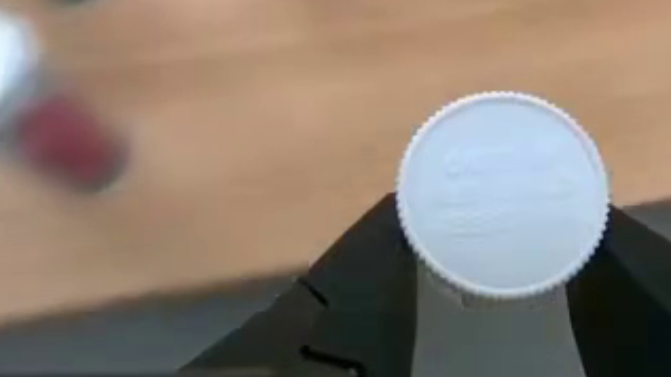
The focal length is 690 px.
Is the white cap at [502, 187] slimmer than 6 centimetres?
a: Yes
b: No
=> a
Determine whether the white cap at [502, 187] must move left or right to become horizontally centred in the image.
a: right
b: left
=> b
